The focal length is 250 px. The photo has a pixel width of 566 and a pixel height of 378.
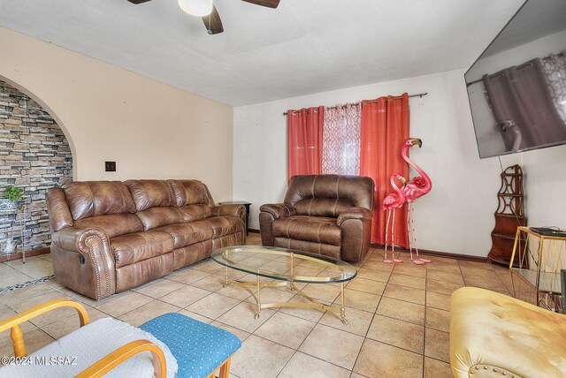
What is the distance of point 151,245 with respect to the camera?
2320mm

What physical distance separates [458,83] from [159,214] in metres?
3.98

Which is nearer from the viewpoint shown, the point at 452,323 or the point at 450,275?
the point at 452,323

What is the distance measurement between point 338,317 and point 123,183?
269cm

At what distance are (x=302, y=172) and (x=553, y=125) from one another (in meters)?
2.86

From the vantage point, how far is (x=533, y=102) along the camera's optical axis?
1548mm

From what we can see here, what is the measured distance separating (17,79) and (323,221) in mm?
3377

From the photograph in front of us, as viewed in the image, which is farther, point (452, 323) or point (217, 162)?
point (217, 162)

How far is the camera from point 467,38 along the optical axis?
238 centimetres

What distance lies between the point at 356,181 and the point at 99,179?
3181 millimetres

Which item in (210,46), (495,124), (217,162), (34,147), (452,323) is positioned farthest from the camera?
(217,162)

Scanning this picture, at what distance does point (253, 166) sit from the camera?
461cm

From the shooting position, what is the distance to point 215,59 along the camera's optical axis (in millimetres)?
2822

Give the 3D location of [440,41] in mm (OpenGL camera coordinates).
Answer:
(1574, 1469, -2447)

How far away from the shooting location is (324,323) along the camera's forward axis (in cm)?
172

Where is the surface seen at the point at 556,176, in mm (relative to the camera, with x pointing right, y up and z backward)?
(2316, 109, -2076)

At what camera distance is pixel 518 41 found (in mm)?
1583

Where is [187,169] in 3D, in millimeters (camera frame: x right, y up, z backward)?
(-1526, 319, -3938)

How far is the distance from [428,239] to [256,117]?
11.1ft

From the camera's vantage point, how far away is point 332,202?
343 cm

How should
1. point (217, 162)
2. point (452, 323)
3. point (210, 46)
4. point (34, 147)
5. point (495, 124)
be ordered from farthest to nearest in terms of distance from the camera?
1. point (217, 162)
2. point (34, 147)
3. point (210, 46)
4. point (495, 124)
5. point (452, 323)

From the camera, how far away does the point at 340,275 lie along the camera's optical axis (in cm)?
165

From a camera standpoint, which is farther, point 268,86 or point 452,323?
point 268,86
